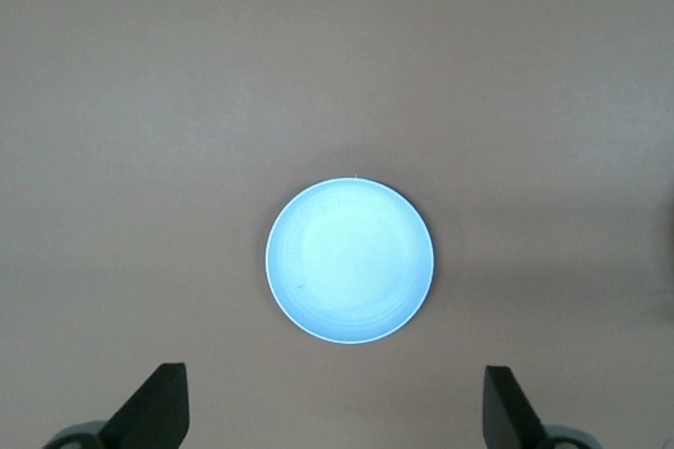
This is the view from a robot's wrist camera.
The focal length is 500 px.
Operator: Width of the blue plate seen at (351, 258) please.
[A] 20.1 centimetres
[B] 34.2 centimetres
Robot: [A]
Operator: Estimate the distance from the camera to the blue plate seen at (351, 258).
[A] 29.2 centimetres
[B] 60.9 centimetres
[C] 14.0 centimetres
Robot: [B]
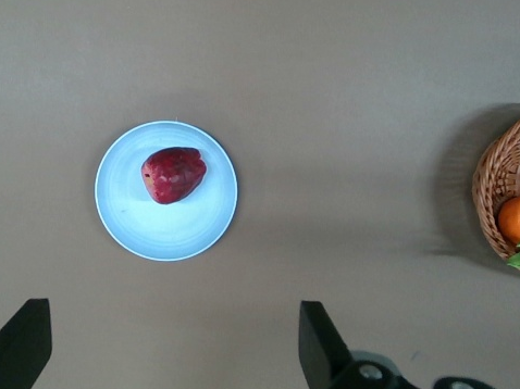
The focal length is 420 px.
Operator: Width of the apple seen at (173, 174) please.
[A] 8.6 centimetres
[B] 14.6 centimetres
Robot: [A]
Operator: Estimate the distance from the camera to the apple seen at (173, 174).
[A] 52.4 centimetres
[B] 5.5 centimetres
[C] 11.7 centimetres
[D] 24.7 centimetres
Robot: [A]
